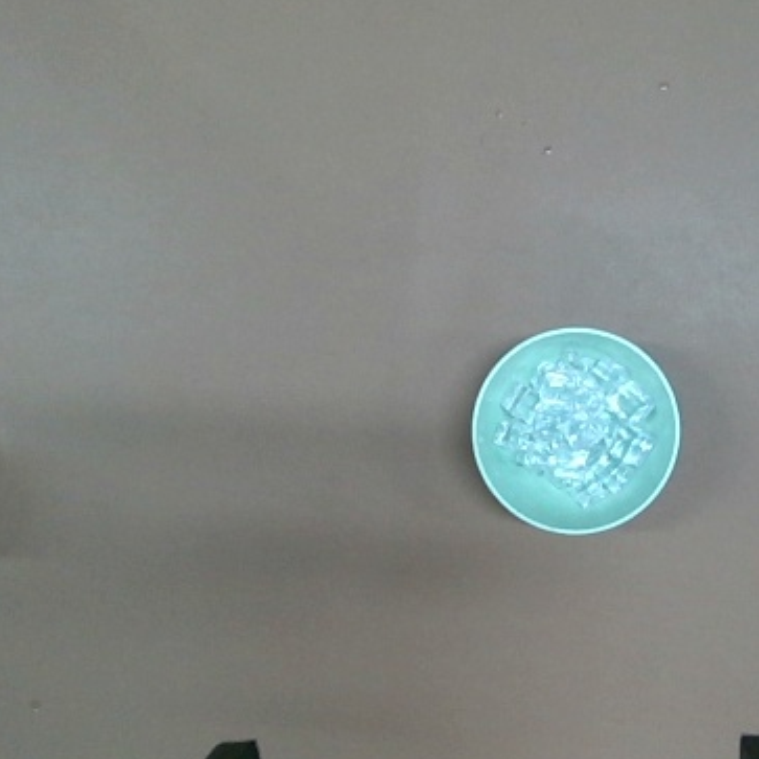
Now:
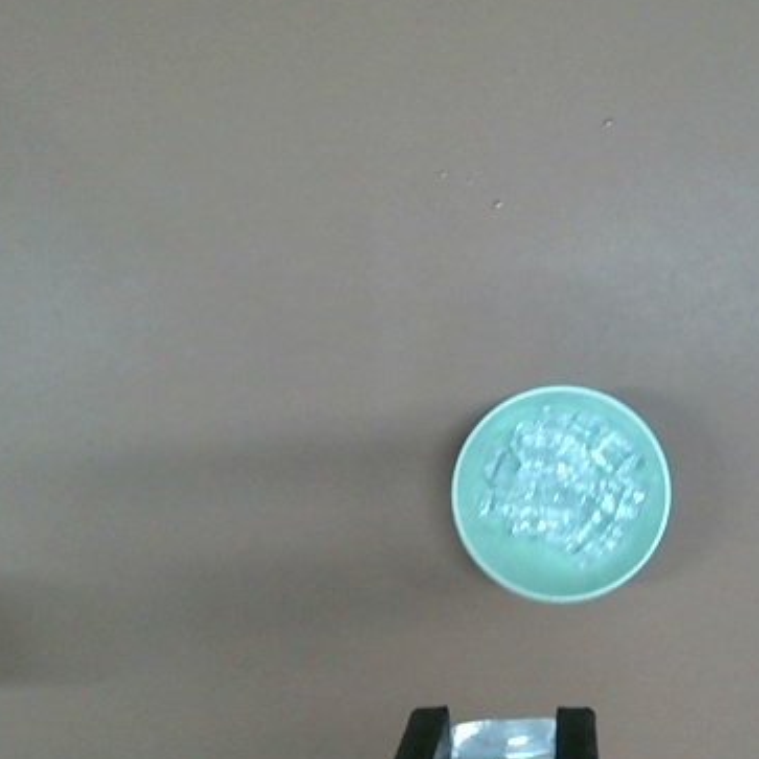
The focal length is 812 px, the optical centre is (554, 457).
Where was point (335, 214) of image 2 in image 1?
[392, 138]
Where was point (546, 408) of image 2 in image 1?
[570, 350]
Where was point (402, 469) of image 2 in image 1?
[424, 392]
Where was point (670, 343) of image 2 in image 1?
[694, 305]
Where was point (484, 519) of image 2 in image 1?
[497, 448]
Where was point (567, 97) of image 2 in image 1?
[628, 57]
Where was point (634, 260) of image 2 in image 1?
[671, 221]
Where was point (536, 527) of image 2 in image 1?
[546, 462]
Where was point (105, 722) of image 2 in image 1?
[103, 603]
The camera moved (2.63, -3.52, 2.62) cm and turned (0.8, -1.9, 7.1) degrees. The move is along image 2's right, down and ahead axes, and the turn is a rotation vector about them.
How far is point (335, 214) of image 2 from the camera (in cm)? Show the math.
Match in image 1: (392, 138)
Lens distortion: small
With the camera's turn undone = (392, 138) rotated by (-0.8, 1.9, -7.1) degrees = (384, 174)
Disparity in x = 384 - 335 = 49 px
Pixels from centre = 384 - 554 = -170 px
Depth = (focal length × move right - pixels from centre × move ahead) / disparity = (812 × 2.63 - (-170) × 2.62) / 49 = (2135.56 - (-445.4)) / 49 = 2580.96 / 49 = 52.7 cm
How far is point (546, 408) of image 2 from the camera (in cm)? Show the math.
Match in image 1: (570, 350)
Lens distortion: small
With the camera's turn undone = (570, 350) rotated by (-0.8, 1.9, -7.1) degrees = (584, 359)
Disparity in y = 359 - 408 = -49 px
Pixels from centre = 359 - 457 = -98 px
Depth = (focal length × move down - pixels from centre × move ahead) / disparity = (812 × (-3.52) - (-98) × 2.62) / (-49) = (-2858.24 - (-256.76)) / (-49) = -2601.48 / (-49) = 53.1 cm
